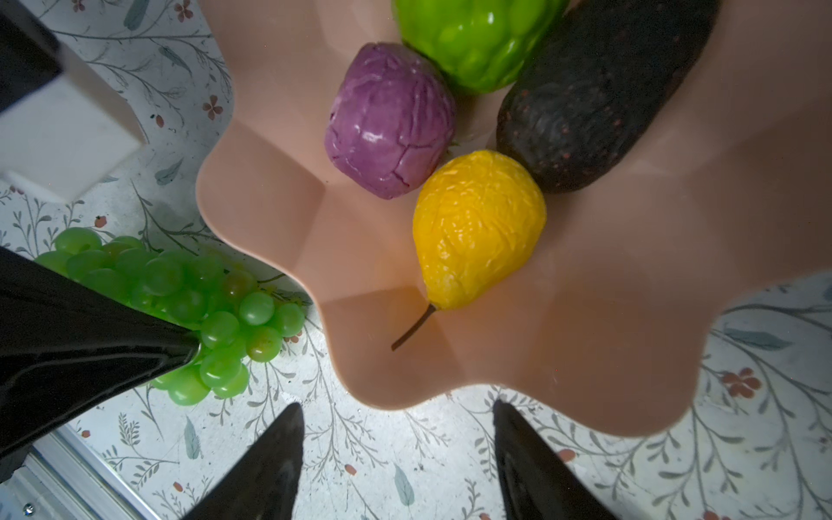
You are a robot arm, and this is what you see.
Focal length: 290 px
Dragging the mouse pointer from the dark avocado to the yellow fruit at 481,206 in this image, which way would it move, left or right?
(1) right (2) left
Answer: 2
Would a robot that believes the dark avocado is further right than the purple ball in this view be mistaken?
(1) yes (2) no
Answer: 2
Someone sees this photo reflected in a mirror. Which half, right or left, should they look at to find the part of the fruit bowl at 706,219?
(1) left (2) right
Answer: 1
